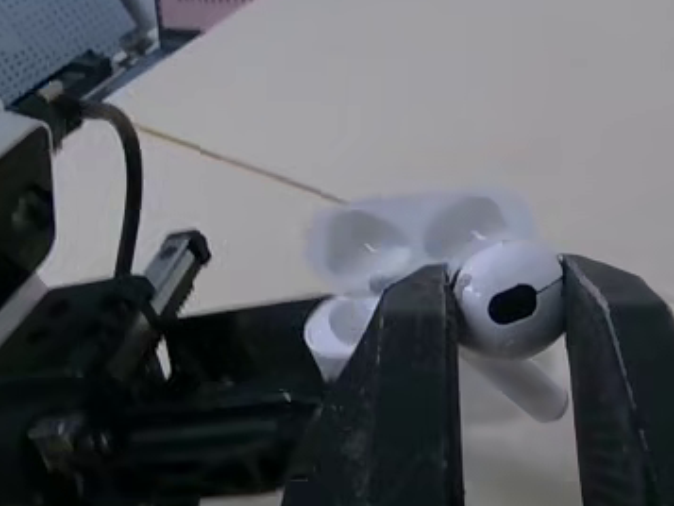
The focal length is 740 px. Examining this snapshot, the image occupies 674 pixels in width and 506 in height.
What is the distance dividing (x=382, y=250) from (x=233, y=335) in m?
0.067

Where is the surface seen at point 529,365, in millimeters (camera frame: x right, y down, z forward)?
(29, 17, 109)

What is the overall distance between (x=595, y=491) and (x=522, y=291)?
0.030 metres

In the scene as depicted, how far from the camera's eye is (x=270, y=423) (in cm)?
16.1

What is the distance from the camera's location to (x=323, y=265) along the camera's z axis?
153 millimetres

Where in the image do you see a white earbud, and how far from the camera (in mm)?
(510,299), 96 mm

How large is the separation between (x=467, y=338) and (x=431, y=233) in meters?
0.037

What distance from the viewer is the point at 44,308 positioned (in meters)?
0.190

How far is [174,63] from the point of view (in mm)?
697

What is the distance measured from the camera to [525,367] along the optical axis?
0.108 metres

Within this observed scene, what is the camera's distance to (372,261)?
141 millimetres

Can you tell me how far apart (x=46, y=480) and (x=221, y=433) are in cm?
4.1

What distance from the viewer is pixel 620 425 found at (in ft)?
0.220

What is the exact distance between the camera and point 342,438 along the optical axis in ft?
0.226

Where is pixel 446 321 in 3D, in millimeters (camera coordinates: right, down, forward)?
(12, 8, 81)
